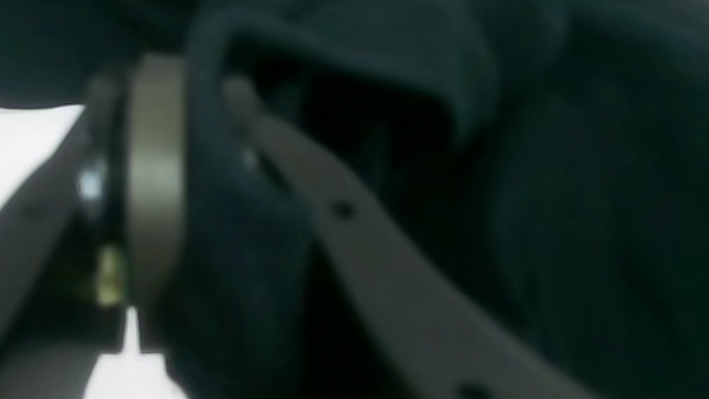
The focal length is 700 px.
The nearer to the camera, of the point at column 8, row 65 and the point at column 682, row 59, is the point at column 682, row 59.
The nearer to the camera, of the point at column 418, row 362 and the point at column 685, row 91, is the point at column 418, row 362.
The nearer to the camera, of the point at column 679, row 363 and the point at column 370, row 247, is the point at column 370, row 247.
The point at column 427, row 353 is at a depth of 7 centimeters.
